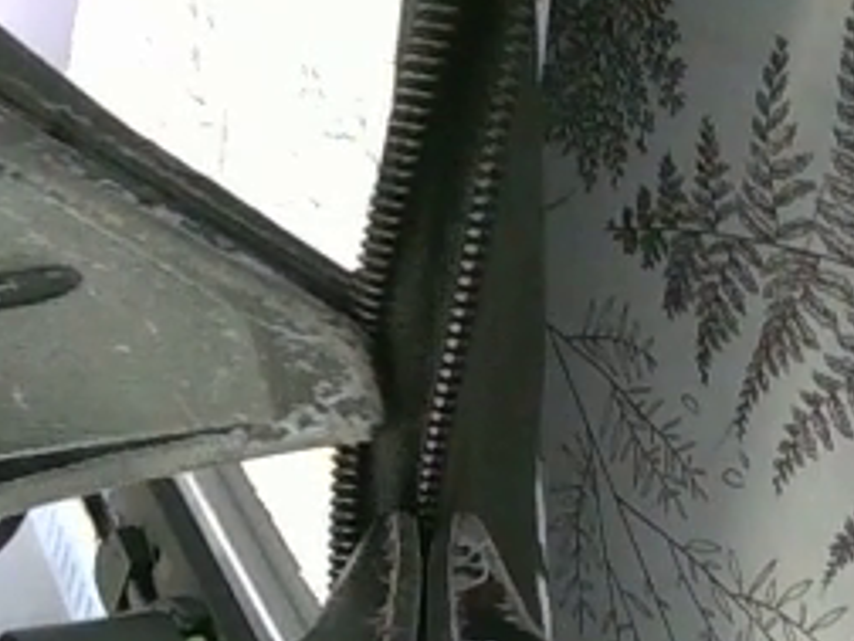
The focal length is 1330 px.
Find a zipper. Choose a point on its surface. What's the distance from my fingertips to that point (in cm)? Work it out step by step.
Where the fingertips would meet: at (421, 554), depth ≈ 14.9 cm
Zipper: at (465, 62), depth ≈ 13.1 cm
Forward = object depth - fingertip depth = 13.1 - 14.9 = -1.8 cm
Right of the fingertips ≈ 0.5 cm
Down from the fingertips ≈ -5.1 cm
Total distance = √(forward² + right² + down²) = √((-1.8)² + 0.5² + (-5.1)²) = 5.4 cm
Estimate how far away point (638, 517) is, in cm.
26.0
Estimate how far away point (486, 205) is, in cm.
13.5
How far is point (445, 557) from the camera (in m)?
0.129
